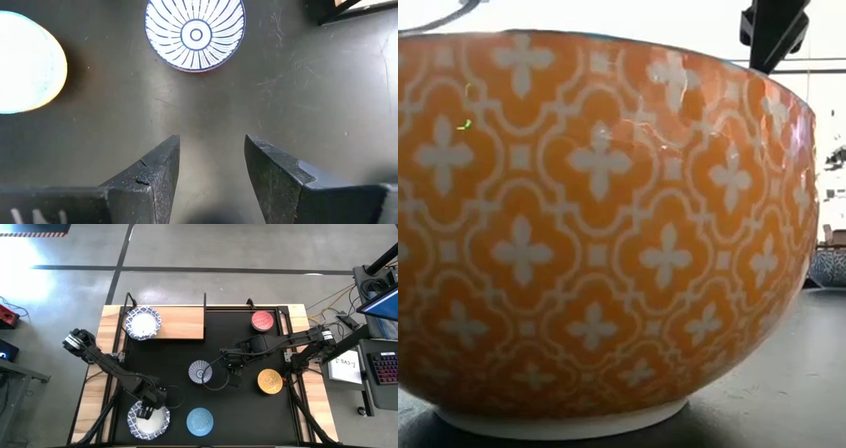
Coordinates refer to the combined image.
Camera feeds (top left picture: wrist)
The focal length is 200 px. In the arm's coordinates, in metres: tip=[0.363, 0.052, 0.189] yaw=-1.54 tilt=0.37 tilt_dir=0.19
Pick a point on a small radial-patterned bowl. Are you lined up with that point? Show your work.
Small radial-patterned bowl: pixel (195, 33)
Going straight down, the gripper lands at: (212, 125)
Error right in the picture ≈ -0.024 m
Error up in the picture ≈ 0.131 m
Picture right, in the arm's axes = (cos(yaw), sin(yaw)) = (cos(-1.54), sin(-1.54)) = (0.031, -1.000)
Picture up, in the arm's axes = (-sin(yaw), cos(yaw)) = (1.000, 0.031)
Move = error right × picture right + error up × picture up = -0.024 × (0.031, -1.000) + 0.131 × (1.000, 0.031) = (0.130, 0.028) m
New position = tip + move = (0.363, 0.052) + (0.130, 0.028) = (0.493, 0.080) m
Length of the move = √(0.130² + 0.028²) = 0.133 m
Lined up (within 0.02 m)? 0.133 ≥ 0.02, so no
